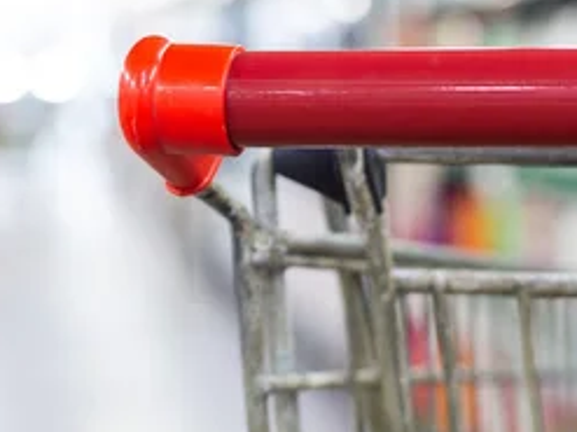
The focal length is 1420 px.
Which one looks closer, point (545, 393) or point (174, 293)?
point (545, 393)

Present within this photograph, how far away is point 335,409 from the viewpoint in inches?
181

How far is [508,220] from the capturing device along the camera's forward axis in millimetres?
3903

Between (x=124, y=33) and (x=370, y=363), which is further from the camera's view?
(x=124, y=33)

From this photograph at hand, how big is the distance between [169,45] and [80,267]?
747 centimetres

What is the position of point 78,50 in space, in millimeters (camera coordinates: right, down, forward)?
(-3736, -2956, 25049)

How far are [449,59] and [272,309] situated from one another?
38 cm

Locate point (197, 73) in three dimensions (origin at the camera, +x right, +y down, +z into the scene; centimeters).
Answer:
(-6, -9, 86)

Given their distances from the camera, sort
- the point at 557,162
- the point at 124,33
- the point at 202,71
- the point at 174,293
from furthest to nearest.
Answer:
the point at 124,33 > the point at 174,293 > the point at 557,162 > the point at 202,71

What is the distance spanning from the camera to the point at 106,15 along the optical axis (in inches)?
728

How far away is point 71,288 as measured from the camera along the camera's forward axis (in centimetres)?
741

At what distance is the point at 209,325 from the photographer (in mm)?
6245

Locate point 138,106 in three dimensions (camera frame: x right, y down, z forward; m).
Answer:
(-0.09, -0.07, 0.87)

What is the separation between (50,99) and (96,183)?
10267 mm

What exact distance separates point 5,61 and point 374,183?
2562cm

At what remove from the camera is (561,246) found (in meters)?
3.55

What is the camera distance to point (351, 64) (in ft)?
2.78

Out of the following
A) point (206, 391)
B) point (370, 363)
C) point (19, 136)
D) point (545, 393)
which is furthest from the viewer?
point (19, 136)

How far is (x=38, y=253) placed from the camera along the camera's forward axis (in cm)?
895

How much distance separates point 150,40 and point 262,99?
10cm

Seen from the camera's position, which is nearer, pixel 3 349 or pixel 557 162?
pixel 557 162

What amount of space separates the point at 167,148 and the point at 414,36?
3.64 metres

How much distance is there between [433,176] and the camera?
4499 millimetres
